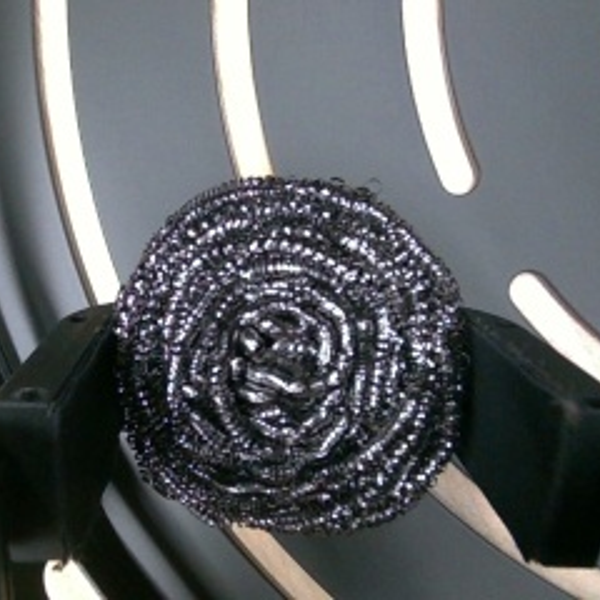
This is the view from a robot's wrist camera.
Seen from the camera, of the dark grey quarter-round slotted tray at (581,211) and the round steel-wool scourer at (291,341) the further one is the dark grey quarter-round slotted tray.
Width-wise, the round steel-wool scourer at (291,341) comes in at five centimetres.
